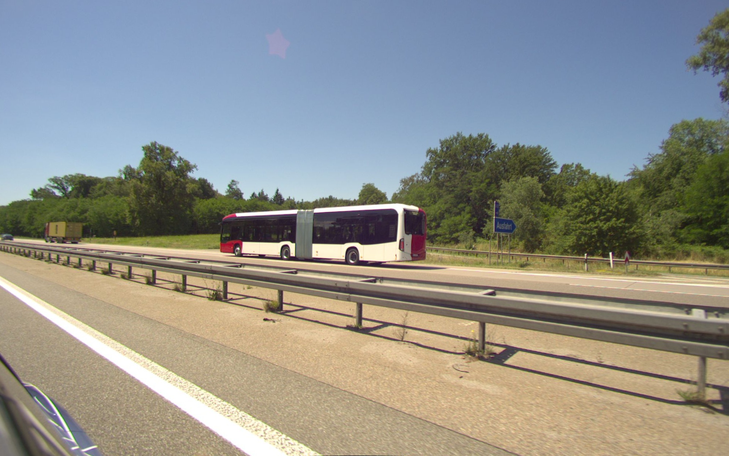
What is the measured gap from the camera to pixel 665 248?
37672 mm

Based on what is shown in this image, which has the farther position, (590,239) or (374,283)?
(590,239)

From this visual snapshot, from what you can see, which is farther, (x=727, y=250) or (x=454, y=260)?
(x=727, y=250)

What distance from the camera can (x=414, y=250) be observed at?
18823 millimetres

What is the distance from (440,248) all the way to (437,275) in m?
2.49

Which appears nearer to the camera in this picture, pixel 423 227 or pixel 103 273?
pixel 103 273

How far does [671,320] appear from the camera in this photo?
310cm

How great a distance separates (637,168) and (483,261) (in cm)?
3834

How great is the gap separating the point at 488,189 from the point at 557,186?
1616 centimetres

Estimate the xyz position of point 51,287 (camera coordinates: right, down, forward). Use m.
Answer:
(-8.52, 1.64, 10.52)

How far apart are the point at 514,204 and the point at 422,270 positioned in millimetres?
30374

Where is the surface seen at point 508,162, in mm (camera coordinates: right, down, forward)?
(29957, -12523, 76078)

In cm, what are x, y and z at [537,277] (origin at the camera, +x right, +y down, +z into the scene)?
(763, 211, 1620)

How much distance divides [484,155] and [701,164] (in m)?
35.3

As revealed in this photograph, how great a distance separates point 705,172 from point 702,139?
20692mm

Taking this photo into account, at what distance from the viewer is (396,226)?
73.8ft

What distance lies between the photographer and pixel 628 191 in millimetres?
34180

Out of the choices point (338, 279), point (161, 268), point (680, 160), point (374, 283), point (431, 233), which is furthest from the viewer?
point (680, 160)

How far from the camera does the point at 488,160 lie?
7275cm

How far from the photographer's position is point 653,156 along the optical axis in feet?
170

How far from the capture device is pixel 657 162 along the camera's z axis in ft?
170

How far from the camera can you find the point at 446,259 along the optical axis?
62.2ft

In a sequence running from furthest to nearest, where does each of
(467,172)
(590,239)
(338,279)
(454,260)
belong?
(467,172)
(590,239)
(454,260)
(338,279)
